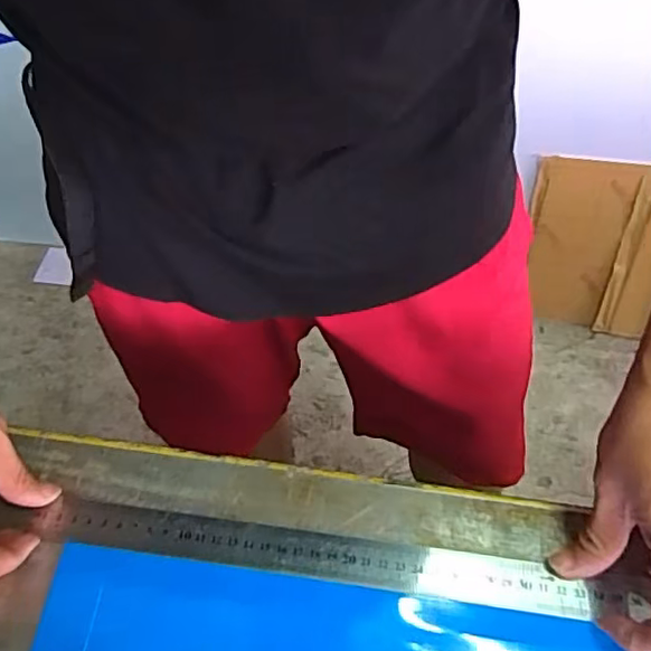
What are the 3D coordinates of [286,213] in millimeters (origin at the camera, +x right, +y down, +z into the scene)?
(-27, -73, 427)

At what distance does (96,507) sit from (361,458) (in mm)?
860

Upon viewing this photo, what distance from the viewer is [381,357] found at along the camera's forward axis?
22.54 inches

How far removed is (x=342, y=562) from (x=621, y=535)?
0.503ft

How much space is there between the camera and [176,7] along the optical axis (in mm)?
243

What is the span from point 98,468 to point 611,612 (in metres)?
0.31

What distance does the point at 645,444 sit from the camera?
1.126ft

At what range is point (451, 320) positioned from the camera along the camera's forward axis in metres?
0.56

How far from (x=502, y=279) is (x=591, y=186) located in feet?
2.39

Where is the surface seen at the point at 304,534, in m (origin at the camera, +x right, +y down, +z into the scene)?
(-0.014, 0.126, 0.398)

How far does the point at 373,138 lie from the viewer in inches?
16.30

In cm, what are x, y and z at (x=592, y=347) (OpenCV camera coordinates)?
(53.0, 4.3, 135.5)

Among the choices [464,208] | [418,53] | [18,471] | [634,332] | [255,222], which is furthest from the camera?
[634,332]

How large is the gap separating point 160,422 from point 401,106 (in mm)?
506

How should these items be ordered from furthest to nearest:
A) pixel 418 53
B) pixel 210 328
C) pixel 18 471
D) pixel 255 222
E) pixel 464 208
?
pixel 210 328 → pixel 464 208 → pixel 255 222 → pixel 18 471 → pixel 418 53

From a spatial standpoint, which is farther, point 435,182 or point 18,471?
point 435,182

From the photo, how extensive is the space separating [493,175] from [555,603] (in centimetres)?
28.6

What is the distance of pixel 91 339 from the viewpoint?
1.39 m

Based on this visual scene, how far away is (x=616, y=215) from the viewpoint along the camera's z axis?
1.24 m

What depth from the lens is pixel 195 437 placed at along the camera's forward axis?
0.74 meters

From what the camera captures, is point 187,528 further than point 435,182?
No

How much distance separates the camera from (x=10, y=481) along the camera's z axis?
385 mm

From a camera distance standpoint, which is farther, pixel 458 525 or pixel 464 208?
pixel 464 208
